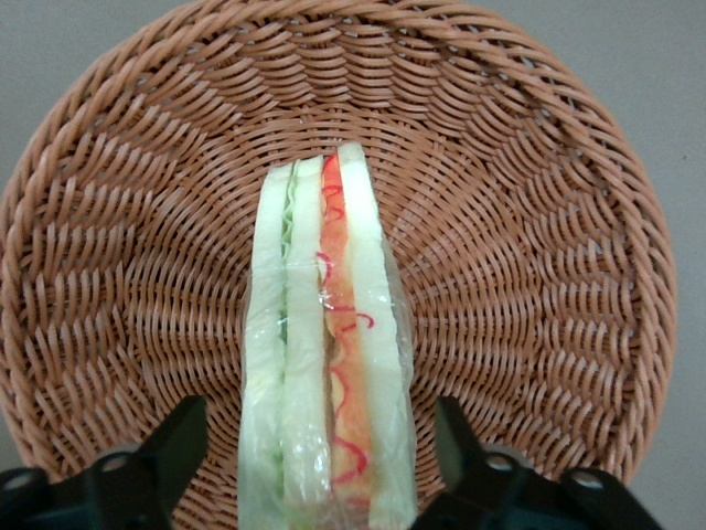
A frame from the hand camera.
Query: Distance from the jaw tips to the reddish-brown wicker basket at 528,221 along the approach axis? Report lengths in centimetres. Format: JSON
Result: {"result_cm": 6.0}
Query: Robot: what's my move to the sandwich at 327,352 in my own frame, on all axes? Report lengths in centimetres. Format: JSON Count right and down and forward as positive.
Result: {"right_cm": 0.3, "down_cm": -3.2, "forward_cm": -2.6}
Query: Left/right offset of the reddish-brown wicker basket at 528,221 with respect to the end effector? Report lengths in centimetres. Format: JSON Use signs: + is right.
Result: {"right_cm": 9.8}
